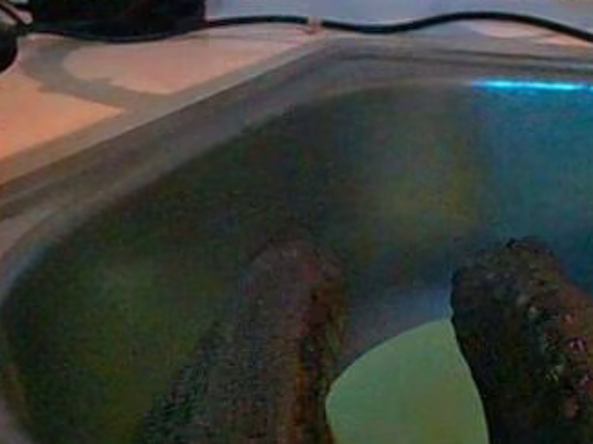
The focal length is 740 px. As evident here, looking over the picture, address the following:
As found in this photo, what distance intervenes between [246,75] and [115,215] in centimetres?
18.9

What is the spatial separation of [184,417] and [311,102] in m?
0.35

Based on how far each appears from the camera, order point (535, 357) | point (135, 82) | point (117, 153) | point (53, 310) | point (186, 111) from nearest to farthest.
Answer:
1. point (535, 357)
2. point (53, 310)
3. point (117, 153)
4. point (186, 111)
5. point (135, 82)

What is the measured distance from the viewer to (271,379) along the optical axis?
68mm

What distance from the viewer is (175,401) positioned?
71 mm

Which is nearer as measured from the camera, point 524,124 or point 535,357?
point 535,357

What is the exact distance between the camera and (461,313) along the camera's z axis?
0.10m

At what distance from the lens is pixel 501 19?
488 mm

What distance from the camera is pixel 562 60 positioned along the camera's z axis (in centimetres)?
42.0

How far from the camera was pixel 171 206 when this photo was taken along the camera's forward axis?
1.019 ft

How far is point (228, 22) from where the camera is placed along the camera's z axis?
56.6 centimetres

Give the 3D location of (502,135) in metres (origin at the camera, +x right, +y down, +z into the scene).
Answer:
(0.123, -0.051, 0.424)

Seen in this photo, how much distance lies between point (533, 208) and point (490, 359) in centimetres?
36.7

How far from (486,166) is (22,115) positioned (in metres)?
0.26

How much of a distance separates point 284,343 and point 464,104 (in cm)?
37.4

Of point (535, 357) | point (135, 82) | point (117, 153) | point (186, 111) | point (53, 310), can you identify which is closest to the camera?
point (535, 357)

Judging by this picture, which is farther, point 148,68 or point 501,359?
point 148,68

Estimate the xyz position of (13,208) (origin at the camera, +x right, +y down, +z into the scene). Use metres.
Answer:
(-0.100, -0.005, 0.266)

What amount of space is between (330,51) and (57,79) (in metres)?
0.17

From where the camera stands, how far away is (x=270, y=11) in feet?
1.85

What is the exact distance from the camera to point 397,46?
0.48 metres

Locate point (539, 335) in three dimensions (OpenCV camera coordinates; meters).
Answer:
(0.025, 0.012, 0.074)

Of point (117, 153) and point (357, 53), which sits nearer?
point (117, 153)
